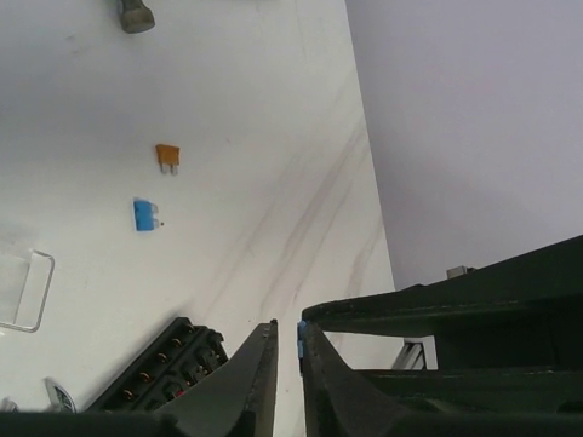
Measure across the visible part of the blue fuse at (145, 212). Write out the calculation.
True size: about 1.9 cm
Edges: (144, 200), (147, 230)
Apparent size = sqrt((147 - 144)^2 + (230 - 200)^2) = 30 px
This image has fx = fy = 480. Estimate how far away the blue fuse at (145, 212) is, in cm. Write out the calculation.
Depth = focal length * true size / apparent size = 480 * 1.9 / 30 = 30.4 cm
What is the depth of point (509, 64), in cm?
60.8
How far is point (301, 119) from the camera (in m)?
0.51
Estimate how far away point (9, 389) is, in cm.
22.2
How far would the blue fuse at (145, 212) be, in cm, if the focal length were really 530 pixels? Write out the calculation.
Depth = focal length * true size / apparent size = 530 * 1.9 / 30 = 33.6 cm
